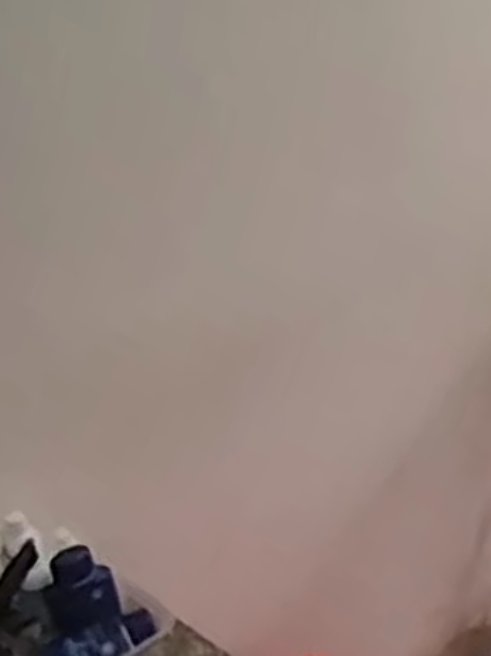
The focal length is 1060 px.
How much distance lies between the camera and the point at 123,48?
2.871 feet

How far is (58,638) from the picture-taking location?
1.04m

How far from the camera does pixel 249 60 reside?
1091 millimetres

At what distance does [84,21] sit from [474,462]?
111.7cm

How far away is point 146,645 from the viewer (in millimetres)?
1006

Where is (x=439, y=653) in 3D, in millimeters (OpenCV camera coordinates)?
(344, 578, 1823)

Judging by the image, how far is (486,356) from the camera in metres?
1.60

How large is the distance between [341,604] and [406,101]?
776 mm

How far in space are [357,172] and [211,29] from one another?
0.32 meters

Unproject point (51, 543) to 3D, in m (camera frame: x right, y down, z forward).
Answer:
(-0.188, 0.208, 1.025)

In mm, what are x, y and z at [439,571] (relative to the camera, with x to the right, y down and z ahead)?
(330, 414, 1762)

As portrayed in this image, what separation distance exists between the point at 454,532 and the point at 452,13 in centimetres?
82.2

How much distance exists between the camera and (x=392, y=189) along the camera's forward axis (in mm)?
1347

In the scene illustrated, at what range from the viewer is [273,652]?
159.4 cm

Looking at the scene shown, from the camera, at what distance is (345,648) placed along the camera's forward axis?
5.552 feet

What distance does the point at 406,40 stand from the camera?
1.36 meters

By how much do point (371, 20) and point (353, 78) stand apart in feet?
0.28
